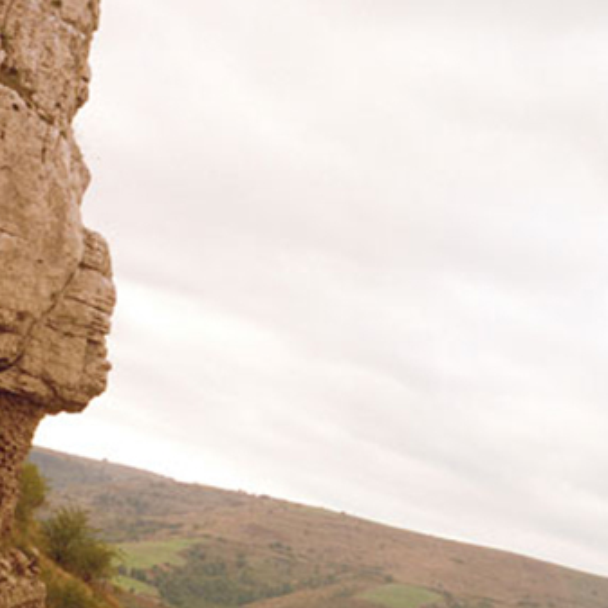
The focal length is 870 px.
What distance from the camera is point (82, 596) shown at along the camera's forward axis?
30.5m

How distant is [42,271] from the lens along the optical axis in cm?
1715

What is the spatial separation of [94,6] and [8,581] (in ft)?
40.7

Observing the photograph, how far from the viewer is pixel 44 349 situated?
19355mm

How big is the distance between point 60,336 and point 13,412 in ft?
6.29

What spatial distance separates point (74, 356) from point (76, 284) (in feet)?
5.65

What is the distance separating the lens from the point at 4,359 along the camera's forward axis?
17.1m

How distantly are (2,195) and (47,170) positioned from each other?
1194 millimetres

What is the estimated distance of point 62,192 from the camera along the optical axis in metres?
17.6

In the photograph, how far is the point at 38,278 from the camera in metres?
17.1

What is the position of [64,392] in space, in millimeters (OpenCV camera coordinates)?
(-5398, 1939, 19679)

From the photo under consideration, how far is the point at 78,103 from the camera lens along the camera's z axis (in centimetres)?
1938

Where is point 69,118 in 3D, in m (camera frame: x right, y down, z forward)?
(-5.12, -4.08, 18.54)

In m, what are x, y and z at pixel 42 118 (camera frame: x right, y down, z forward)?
(-5.37, -3.83, 17.41)

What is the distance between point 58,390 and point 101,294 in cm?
250

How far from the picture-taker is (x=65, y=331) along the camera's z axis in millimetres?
19826

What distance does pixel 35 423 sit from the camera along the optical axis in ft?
66.1
